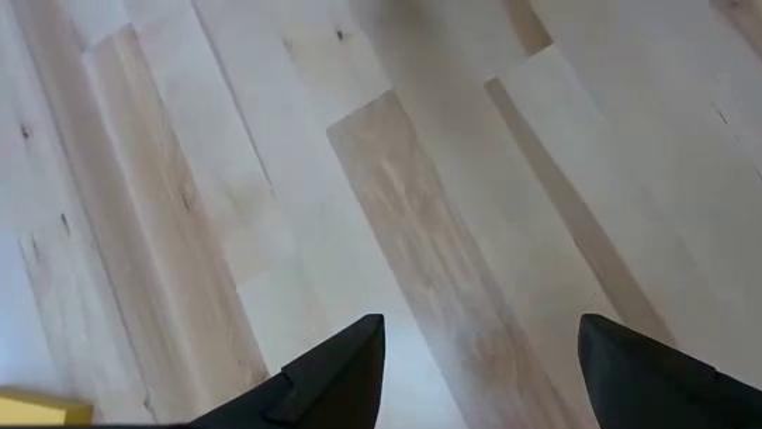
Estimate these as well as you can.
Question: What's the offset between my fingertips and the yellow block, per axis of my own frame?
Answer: Shift 25.6 cm left, 11.5 cm down and 11.9 cm forward.

